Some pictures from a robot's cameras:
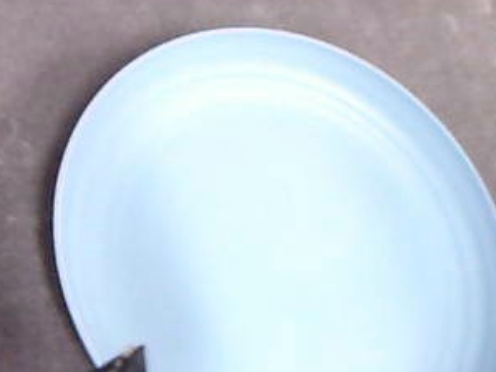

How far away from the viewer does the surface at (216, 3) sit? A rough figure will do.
I'd estimate 38 centimeters.
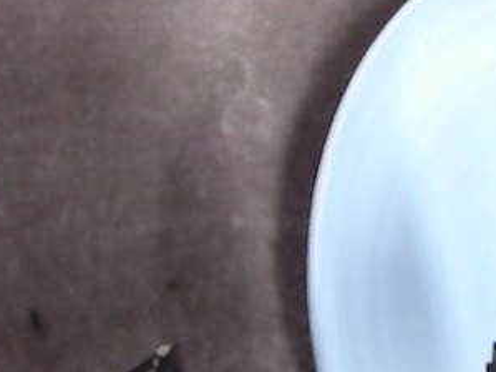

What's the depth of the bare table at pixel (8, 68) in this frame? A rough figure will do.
It's roughly 19 centimeters from the lens.
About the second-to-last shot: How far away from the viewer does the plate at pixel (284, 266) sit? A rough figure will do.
I'd estimate 32 centimeters.
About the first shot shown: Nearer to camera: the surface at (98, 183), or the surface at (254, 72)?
the surface at (98, 183)
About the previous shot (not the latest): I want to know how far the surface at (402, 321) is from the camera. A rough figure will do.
33 centimeters from the camera.
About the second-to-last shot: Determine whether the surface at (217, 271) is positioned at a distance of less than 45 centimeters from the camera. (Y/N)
Y
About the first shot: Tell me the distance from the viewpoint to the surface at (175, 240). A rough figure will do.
Maybe 30 centimeters.
